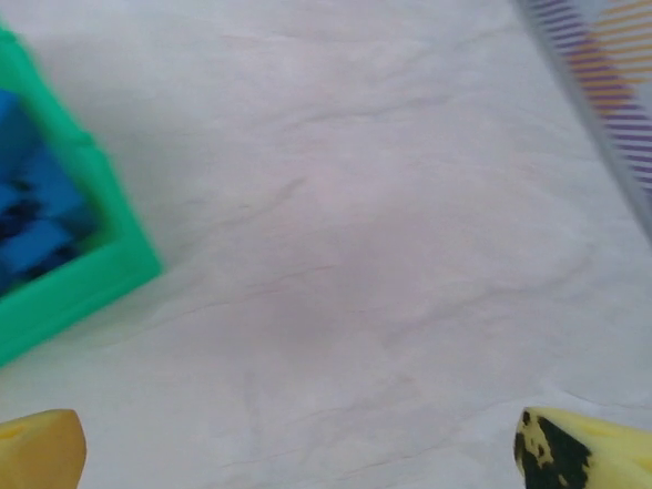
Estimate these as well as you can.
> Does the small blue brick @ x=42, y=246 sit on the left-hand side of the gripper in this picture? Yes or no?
Yes.
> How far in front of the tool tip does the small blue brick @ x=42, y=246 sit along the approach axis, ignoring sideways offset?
147 millimeters.
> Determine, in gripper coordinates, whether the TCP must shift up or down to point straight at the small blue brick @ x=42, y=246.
Down.
